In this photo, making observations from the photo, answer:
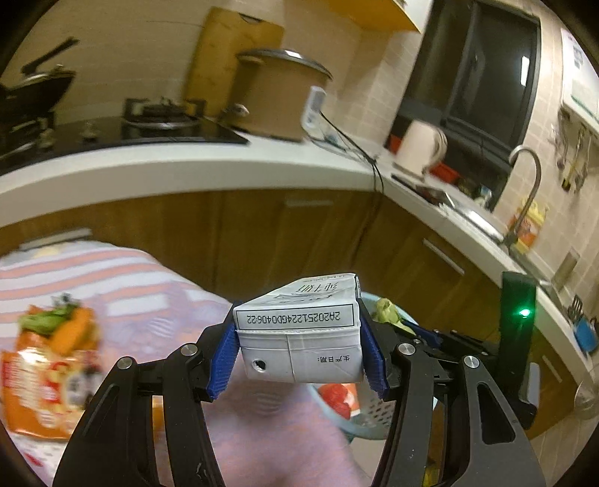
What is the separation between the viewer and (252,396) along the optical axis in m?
0.17

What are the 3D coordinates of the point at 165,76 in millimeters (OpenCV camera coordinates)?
(-462, -589, 522)

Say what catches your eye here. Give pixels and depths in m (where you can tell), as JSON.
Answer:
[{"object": "rice cooker", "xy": [281, 97], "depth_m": 0.463}, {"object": "white counter", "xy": [187, 169], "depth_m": 0.279}, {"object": "orange snack bag", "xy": [45, 390]}, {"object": "milk carton", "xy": [300, 337], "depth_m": 0.090}, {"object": "table", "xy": [142, 285], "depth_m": 0.216}, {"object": "kettle", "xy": [421, 150], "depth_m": 0.766}]

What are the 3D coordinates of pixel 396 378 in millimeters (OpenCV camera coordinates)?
(32, 44, 63)

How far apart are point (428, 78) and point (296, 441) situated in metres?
1.57

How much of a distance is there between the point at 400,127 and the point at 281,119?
910 millimetres

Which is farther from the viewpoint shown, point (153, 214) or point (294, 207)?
point (294, 207)

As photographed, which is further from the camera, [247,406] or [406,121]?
[406,121]

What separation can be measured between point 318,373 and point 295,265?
0.55 m

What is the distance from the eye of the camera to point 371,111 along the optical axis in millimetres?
948

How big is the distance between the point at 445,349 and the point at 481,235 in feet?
1.58

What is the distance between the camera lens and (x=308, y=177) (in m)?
0.43

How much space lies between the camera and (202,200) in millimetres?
343

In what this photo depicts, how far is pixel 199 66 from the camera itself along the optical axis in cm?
53.9

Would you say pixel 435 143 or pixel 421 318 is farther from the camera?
pixel 435 143

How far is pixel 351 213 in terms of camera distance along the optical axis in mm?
638

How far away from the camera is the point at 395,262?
2.071ft

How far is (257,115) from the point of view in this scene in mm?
485
